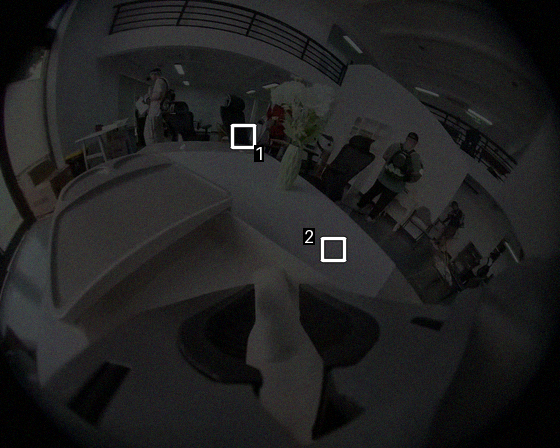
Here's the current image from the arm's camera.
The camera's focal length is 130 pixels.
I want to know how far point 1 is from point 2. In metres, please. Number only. 1.63
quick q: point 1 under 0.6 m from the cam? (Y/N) N
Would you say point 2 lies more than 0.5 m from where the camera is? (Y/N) N
